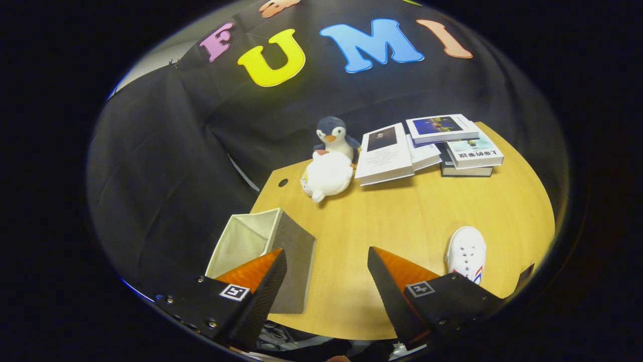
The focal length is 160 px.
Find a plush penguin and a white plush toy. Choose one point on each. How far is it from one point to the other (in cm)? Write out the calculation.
Plush penguin: at (340, 144), depth ≈ 54.4 cm
White plush toy: at (327, 177), depth ≈ 48.4 cm
Difference in the image plane ≈ 14.4 cm
Depth difference = 54.4 − 48.4 = 6.0 cm
Straight-line distance = √(difference in the image plane² + depth difference²) = √(14.4² + 6.0²) = 15.6 cm
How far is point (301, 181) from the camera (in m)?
0.564
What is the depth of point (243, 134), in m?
0.832
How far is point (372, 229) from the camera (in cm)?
38.8
